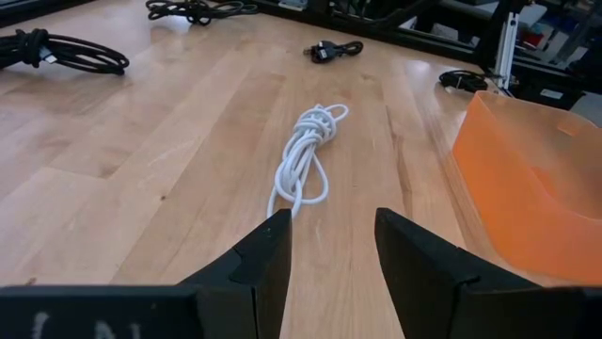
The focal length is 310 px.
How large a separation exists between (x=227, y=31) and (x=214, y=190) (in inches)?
14.44

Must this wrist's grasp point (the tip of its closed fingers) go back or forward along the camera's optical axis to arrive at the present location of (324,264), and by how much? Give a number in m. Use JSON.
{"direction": "forward", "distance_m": 0.097}

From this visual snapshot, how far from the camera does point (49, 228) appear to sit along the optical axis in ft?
0.618

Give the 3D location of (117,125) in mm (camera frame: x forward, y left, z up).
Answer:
(273, 169, 42)

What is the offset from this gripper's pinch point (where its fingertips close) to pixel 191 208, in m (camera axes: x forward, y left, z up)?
(0.111, 0.091, -0.007)

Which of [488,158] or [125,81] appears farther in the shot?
[125,81]

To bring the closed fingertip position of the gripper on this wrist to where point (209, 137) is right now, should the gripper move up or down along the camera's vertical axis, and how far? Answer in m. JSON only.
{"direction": "up", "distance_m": 0.051}

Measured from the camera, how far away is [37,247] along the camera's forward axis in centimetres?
17.8

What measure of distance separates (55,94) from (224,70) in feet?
0.595

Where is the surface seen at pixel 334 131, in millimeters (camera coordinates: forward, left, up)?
(322, -33, 44)

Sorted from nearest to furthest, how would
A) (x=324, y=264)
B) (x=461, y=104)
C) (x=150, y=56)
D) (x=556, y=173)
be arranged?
1. (x=324, y=264)
2. (x=556, y=173)
3. (x=150, y=56)
4. (x=461, y=104)

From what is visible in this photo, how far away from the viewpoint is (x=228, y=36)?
19.23 inches

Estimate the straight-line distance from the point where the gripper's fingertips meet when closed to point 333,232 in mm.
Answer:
123

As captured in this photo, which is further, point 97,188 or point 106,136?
point 106,136

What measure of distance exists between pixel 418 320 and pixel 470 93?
52.0 centimetres

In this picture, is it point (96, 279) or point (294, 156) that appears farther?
point (294, 156)

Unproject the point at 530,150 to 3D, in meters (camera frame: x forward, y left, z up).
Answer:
(0.341, -0.258, 0.025)

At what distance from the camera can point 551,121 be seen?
321 mm

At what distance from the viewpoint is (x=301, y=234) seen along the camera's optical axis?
22.3 cm

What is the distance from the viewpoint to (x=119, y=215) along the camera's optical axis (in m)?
0.205

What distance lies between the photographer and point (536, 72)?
2.054 feet

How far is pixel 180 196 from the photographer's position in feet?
0.744

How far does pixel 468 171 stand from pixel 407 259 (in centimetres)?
26.9

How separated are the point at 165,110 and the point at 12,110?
0.400 ft

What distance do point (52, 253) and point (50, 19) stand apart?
40.2 centimetres

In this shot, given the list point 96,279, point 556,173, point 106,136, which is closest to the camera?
point 96,279

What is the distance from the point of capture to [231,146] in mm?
281
